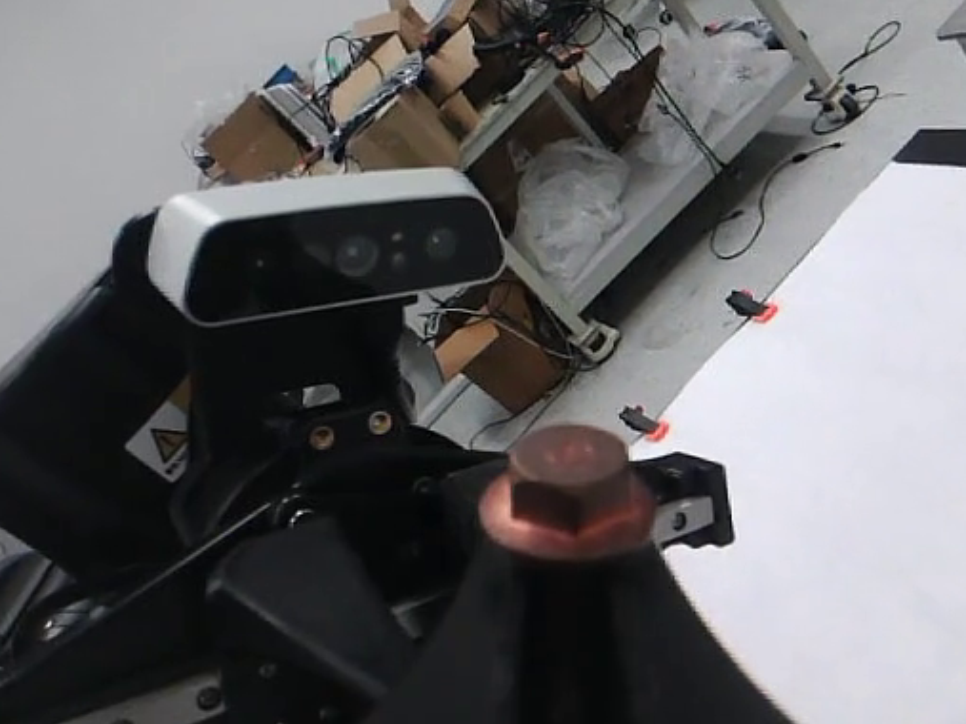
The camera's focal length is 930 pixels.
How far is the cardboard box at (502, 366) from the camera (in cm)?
263.5
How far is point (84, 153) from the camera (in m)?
4.104
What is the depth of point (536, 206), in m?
2.889
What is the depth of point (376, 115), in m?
2.350
